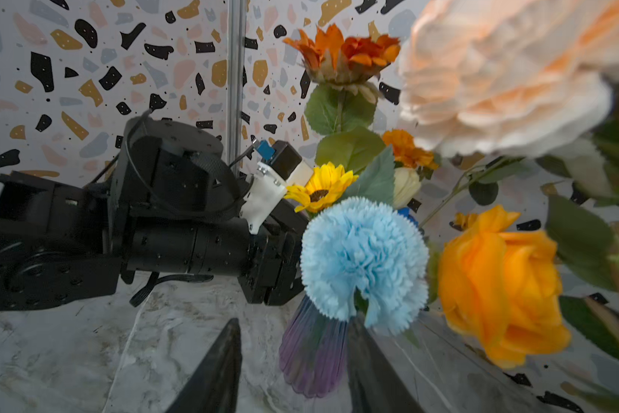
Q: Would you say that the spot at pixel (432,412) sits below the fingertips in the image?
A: Yes.
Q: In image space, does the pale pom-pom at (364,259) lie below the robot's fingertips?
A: No.
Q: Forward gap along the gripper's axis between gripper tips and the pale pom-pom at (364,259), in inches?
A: 1.9 in ahead.
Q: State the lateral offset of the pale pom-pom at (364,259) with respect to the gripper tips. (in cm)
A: Estimate: 3.8 cm to the right.
